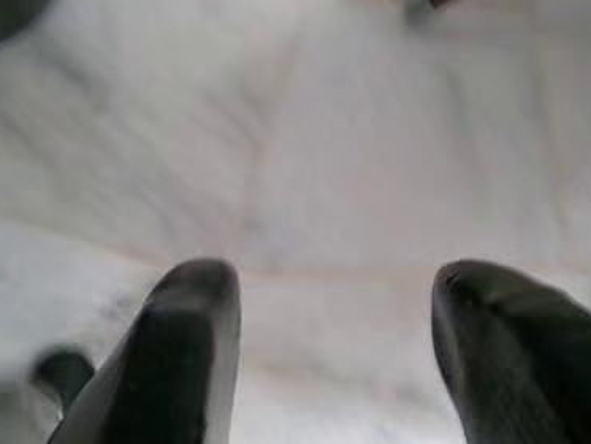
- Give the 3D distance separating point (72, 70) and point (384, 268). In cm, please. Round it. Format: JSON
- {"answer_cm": 39}
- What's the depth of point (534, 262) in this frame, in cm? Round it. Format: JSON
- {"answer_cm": 79}
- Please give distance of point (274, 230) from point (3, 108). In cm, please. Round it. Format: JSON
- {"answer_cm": 31}
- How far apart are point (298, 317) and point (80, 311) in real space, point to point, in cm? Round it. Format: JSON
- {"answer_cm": 23}
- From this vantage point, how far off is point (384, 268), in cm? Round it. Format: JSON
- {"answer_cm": 72}
